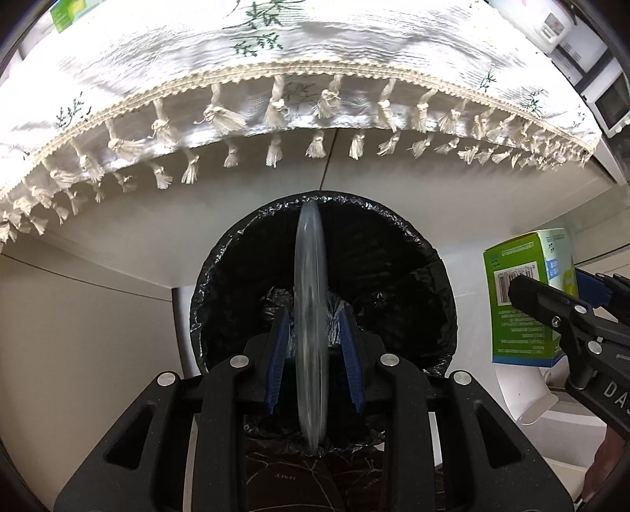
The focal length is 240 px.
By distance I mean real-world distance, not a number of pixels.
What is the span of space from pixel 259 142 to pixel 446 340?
0.271 metres

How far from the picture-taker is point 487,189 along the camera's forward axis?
13.00 inches

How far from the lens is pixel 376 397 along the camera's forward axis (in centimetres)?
6.6

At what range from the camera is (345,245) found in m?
0.335

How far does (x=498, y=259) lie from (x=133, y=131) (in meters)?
0.222

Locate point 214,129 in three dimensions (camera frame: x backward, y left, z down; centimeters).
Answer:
(-11.7, 5.7, -7.5)

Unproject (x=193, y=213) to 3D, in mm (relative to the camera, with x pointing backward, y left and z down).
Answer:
(-274, 149, -57)

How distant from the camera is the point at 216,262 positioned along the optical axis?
0.220 metres

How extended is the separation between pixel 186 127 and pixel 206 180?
109 millimetres

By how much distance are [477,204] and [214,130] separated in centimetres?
48.4

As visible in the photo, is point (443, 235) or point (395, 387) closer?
point (395, 387)

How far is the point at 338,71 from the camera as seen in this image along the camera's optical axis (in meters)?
0.090

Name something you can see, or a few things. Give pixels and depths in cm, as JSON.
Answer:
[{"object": "blurred translucent lid", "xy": [311, 323], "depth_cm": 12.8}, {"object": "black-lined bin", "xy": [433, 276], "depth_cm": 25.3}]

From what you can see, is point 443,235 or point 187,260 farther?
point 443,235

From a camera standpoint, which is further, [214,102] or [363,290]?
[363,290]

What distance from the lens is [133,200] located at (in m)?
0.203

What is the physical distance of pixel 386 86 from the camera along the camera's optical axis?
0.339 feet

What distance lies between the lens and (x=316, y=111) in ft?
0.396
